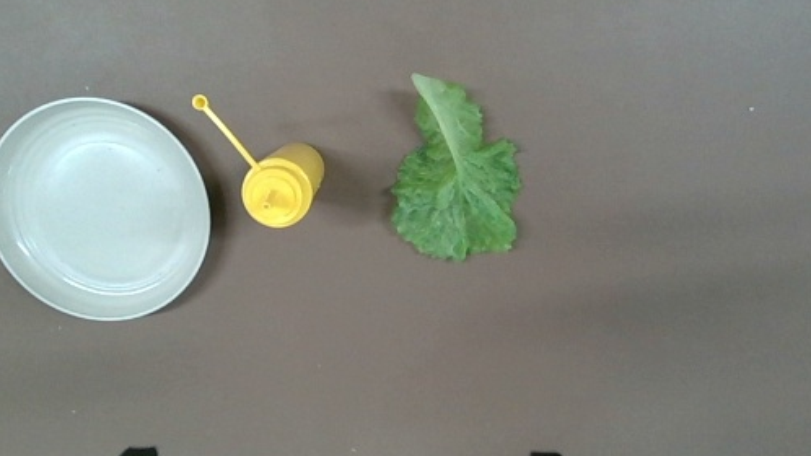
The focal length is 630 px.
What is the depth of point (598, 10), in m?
0.531
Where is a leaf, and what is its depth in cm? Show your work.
Pixel: (458, 184)
Edges: (445, 257), (474, 102)
Size in pixels = sqrt((474 - 445)^2 + (257 - 102)^2) = 158 px
True size ≈ 13.9 cm
Distance from the camera = focal length * true size / size in pixels = 630 * 13.9 / 158 = 55.4 cm
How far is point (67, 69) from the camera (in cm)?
54.3
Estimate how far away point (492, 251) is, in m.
0.579
